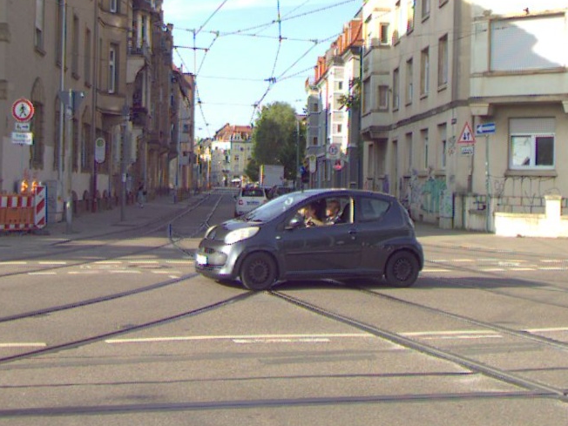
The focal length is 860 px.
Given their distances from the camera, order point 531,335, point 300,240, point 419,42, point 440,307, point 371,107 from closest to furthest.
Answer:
point 531,335, point 440,307, point 300,240, point 419,42, point 371,107

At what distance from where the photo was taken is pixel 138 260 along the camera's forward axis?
1461cm

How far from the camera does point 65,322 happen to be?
8279 mm

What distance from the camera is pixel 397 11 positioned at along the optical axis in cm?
4354

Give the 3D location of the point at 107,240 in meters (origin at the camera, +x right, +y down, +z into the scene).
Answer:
(-4.04, 0.59, 19.19)

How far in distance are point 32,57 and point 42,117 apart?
97.3 inches

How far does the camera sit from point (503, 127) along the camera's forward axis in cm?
3240

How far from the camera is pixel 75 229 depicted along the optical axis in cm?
2215

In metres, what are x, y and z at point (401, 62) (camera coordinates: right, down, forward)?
(5.57, -7.07, 42.55)

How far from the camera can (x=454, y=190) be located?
3280cm

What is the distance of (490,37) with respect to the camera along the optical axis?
104 ft

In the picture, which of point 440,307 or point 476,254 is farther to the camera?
point 476,254

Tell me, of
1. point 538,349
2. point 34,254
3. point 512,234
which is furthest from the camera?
point 512,234

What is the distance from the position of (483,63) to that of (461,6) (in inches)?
103

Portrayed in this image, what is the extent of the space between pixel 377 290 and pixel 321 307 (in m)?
1.88

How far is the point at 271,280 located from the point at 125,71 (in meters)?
39.9

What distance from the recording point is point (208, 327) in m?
8.33

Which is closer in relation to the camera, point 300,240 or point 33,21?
point 300,240

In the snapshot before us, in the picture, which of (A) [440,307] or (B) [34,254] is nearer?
(A) [440,307]

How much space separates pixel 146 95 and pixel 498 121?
93.7ft

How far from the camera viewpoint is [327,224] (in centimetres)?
1287

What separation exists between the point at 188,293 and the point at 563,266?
857cm

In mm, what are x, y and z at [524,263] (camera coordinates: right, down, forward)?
(4468, 900, 16912)
